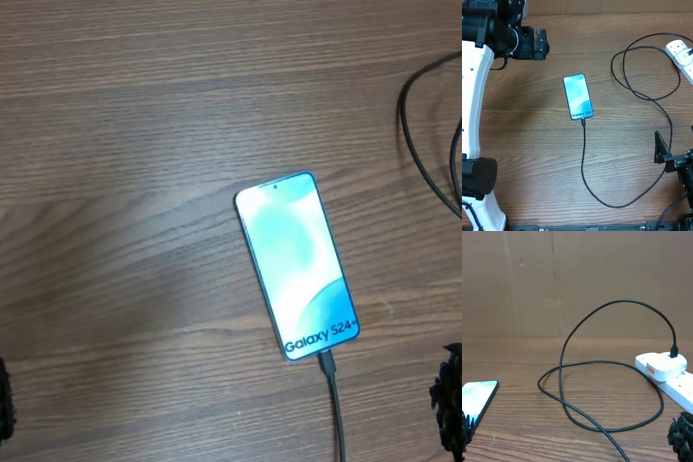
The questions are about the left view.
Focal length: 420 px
<question>How far is the phone near (299, 267) from my fingertips (millimeters)?</question>
<answer>287 mm</answer>
